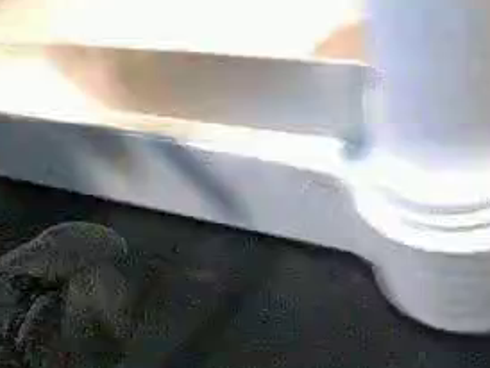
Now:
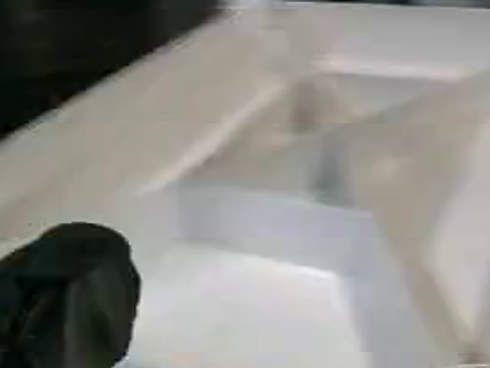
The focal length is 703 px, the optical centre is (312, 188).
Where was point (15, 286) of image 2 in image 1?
on the gripper
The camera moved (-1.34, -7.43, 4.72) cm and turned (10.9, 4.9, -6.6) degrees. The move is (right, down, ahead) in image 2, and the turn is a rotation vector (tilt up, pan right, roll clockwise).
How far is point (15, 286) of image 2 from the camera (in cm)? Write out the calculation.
Match in image 1: it moves with the camera, so can't triangulate
Depth by eye ≈ 7.7 cm
